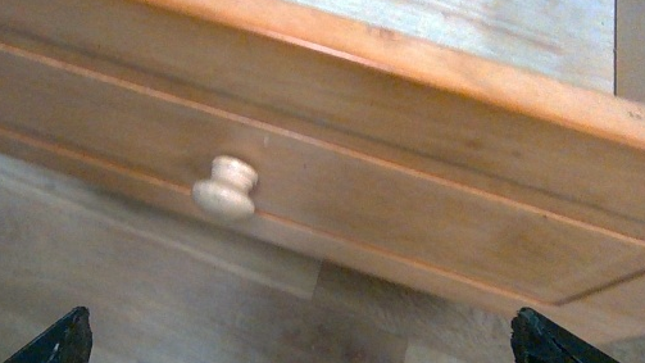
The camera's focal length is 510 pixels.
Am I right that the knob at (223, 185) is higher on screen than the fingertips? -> Yes.
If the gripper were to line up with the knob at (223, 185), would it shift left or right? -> Left for the knob at (223, 185).
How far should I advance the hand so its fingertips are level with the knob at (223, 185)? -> Close to 0.09 metres.
